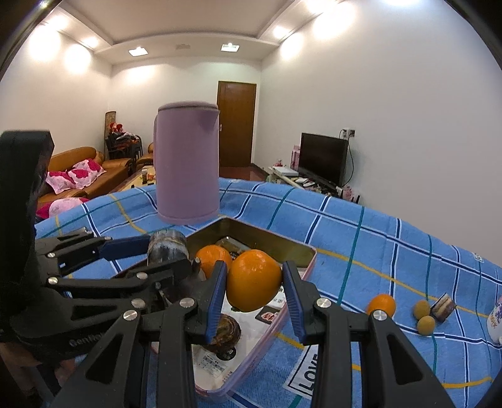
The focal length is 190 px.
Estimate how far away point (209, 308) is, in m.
0.076
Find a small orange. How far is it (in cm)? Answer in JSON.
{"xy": [384, 302], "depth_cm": 16.6}
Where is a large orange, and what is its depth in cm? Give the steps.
Pixel: (255, 276)
Edges: (229, 270), (276, 293)
Apparent size = √((276 - 229)² + (293 - 270)²) = 52 px
Actual size ≈ 3.1 cm
Depth = focal length × actual size / apparent size = 190 × 3.1 / 52 = 11.3 cm
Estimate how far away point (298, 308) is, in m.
0.075
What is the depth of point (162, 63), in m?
2.896
